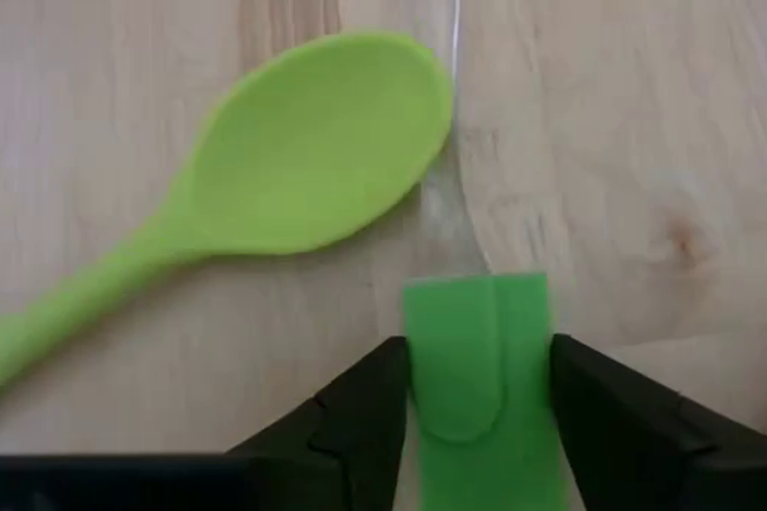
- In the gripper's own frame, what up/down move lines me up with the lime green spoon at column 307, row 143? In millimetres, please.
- Shift 45 mm up.
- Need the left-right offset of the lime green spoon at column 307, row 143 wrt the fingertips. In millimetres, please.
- Roughly 38 mm to the left.
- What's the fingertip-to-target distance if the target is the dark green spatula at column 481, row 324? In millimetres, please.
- Approximately 12 mm.
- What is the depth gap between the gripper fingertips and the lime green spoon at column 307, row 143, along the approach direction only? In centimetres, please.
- Close to 1.8 cm.
